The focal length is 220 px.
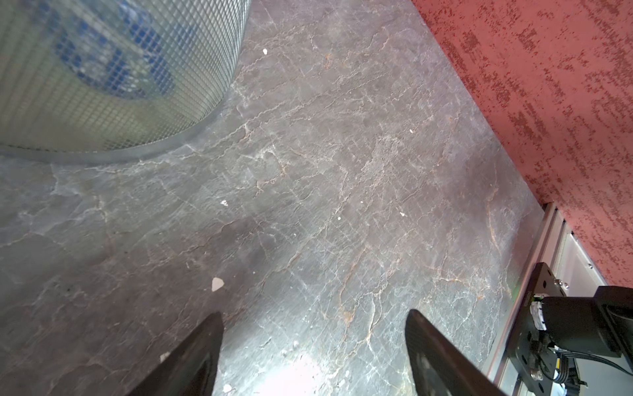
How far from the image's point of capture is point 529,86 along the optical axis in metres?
0.468

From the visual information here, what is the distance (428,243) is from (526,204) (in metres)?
0.330

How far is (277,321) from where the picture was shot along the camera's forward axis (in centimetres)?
17.7

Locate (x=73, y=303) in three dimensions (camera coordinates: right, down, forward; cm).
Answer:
(-14.2, 5.9, 13.1)

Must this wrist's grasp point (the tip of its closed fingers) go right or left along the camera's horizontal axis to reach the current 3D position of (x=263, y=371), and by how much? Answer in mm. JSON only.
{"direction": "left", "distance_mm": 36}

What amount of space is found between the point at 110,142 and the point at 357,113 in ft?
0.846

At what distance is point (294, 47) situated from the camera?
0.944ft

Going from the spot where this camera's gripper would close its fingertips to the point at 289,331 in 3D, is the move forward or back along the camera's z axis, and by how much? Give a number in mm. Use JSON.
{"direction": "forward", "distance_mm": 84}

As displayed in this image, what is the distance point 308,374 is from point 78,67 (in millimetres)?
220

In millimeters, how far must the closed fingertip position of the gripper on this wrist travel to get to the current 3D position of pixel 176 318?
110

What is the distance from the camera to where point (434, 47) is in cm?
48.9

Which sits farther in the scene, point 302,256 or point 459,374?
point 302,256

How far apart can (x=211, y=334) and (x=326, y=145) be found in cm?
21.1

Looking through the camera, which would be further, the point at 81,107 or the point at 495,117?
the point at 495,117

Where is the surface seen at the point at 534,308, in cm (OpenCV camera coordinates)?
(31.0, 14.7, 31.2)

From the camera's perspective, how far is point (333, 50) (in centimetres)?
32.2

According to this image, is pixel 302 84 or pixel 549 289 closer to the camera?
pixel 302 84

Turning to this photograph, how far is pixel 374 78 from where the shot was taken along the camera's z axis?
1.137ft

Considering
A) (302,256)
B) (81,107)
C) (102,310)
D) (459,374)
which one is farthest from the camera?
(302,256)

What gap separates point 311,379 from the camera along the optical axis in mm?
174

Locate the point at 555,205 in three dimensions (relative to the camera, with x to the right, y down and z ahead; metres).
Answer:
(0.550, 0.020, 0.505)

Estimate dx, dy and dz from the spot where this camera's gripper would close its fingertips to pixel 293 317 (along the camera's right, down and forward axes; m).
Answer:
(-0.016, 0.042, 0.089)

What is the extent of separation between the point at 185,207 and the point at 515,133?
0.674 m

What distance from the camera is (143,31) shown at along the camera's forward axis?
9.4 centimetres

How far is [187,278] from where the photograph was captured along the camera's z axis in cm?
15.9

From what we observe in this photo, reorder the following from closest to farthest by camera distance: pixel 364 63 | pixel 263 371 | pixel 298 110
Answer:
pixel 263 371 → pixel 298 110 → pixel 364 63

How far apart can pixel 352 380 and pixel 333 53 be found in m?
0.362
